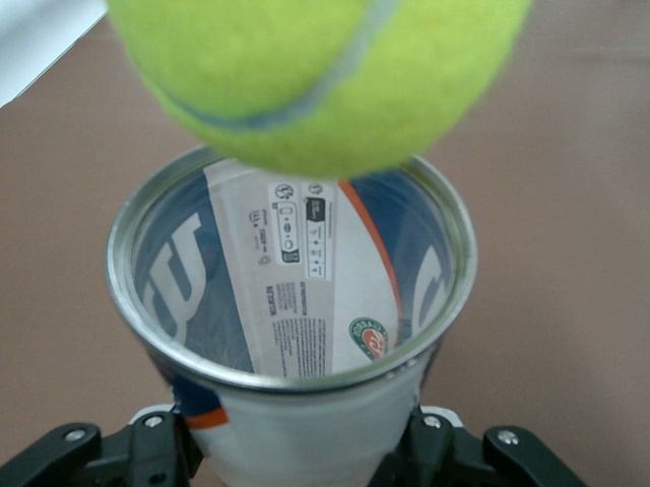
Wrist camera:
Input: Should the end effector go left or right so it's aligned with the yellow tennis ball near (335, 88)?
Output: Right.
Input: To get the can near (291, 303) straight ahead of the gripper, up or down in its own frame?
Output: Up.
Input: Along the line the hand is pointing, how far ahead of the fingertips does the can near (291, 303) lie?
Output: Around 5 millimetres.
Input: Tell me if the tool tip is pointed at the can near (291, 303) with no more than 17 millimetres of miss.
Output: No.
